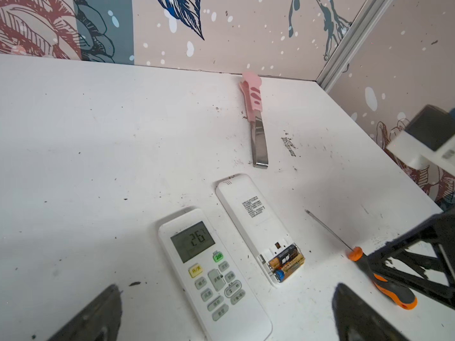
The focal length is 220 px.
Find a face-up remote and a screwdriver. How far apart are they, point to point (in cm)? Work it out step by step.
Face-up remote: at (232, 316), depth ≈ 18.7 cm
Screwdriver: at (400, 293), depth ≈ 25.3 cm
Gap in the image plane ≈ 20.1 cm
Depth gap = 25.3 - 18.7 = 6.6 cm
Straight-line distance = √(gap in the image plane² + depth gap²) = √(20.1² + 6.6²) = 21.2 cm
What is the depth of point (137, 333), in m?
0.171
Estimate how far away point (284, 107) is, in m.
0.485
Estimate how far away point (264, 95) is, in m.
0.490
